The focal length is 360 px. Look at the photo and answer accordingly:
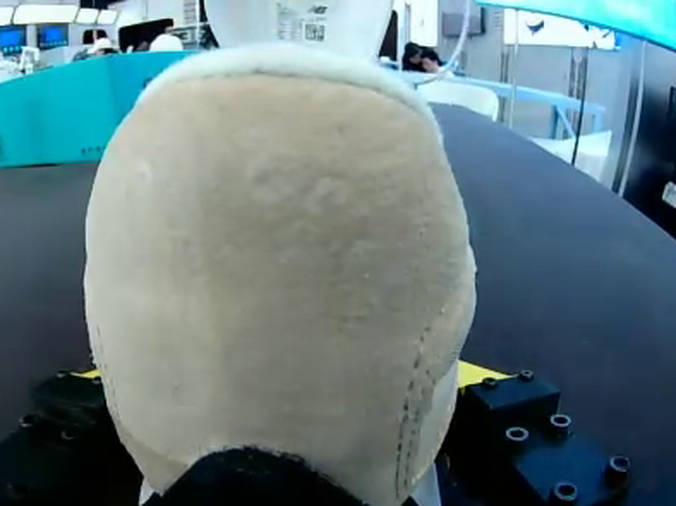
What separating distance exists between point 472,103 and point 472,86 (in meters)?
0.085

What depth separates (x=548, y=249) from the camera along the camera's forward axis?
247 mm

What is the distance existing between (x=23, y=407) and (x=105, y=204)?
0.133 metres

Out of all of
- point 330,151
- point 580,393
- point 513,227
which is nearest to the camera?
point 330,151

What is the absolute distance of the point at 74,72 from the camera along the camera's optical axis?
32.0 centimetres

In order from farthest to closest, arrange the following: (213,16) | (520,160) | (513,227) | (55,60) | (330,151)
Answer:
(55,60), (520,160), (513,227), (213,16), (330,151)

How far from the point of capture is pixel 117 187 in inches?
1.85

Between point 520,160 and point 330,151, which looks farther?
point 520,160

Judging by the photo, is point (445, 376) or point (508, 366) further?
point (508, 366)

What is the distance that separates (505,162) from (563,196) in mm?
118

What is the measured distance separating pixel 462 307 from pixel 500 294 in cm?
16.0

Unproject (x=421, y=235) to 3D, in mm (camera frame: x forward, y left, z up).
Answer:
(52, -12, 2)

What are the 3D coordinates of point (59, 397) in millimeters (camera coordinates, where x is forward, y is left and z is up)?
(61, 63, -36)

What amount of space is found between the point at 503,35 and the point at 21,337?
5.589 metres

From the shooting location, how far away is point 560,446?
0.057 meters

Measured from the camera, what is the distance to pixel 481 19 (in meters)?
4.534

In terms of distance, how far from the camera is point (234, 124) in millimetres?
44

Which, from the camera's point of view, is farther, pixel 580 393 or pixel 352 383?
pixel 580 393

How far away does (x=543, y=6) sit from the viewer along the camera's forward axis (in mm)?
1111

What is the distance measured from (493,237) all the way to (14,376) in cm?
31.2

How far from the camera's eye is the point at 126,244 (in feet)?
0.157

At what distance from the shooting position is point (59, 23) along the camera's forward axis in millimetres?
4342

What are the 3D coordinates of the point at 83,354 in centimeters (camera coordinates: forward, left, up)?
(13.6, 11.8, -5.1)
